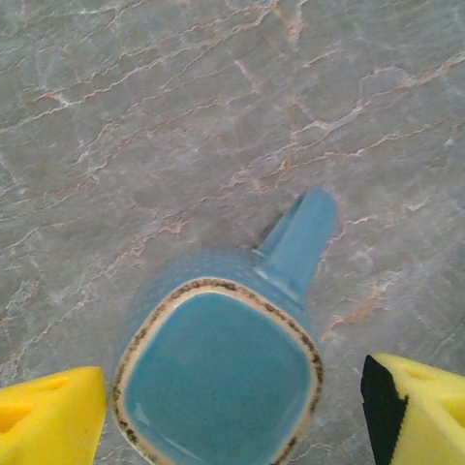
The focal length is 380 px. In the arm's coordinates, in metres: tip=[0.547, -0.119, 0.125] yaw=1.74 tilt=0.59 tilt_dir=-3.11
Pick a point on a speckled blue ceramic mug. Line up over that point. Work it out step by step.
Speckled blue ceramic mug: pixel (214, 367)
Spot straight below the gripper: (232, 372)
Offset right in the picture ≈ -0.004 m
Offset up in the picture ≈ 0.001 m
Picture right, in the arm's axes = (cos(yaw), sin(yaw)) = (cos(1.74), sin(1.74)) = (-0.168, 0.986)
Picture up, in the arm's axes = (-sin(yaw), cos(yaw)) = (-0.986, -0.168)
Move = offset right * picture right + offset up * picture up = -0.004 * (-0.168, 0.986) + 0.001 * (-0.986, -0.168) = (0.000, -0.004) m
New position = tip + move = (0.547, -0.119) + (0.000, -0.004) = (0.547, -0.123) m
Distance to move = sqrt(0.000^2 + (-0.004)^2) = 0.004 m
Lined up already (within 0.02 m)? 0.004 < 0.02, so yes
